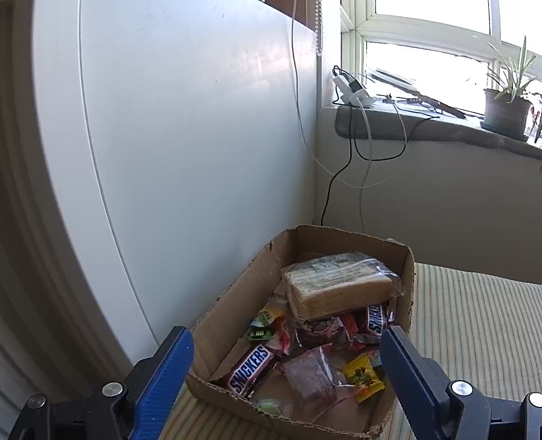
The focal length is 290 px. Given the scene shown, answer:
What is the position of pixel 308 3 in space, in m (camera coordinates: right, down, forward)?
(0.079, -0.526, 0.556)

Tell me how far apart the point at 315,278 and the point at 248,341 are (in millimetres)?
97

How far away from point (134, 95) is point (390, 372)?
0.24 meters

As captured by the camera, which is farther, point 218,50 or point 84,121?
point 218,50

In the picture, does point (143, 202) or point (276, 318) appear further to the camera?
point (276, 318)

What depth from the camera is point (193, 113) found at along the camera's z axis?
0.883 feet

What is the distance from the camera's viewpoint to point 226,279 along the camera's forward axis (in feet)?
1.25

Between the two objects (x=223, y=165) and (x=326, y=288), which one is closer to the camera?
(x=326, y=288)

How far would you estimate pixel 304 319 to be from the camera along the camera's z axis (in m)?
0.27

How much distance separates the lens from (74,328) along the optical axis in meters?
0.22

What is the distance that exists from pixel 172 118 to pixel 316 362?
245mm

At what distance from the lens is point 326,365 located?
21.6 cm

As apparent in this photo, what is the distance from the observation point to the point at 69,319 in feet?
0.71

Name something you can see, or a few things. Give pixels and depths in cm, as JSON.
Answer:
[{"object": "wrapped bread", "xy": [339, 288], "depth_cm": 27.9}]

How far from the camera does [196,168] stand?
0.29 metres

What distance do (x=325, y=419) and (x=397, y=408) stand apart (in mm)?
69

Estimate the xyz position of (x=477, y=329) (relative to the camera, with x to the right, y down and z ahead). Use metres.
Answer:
(0.253, 0.127, 0.273)

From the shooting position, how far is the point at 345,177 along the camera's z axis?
708mm
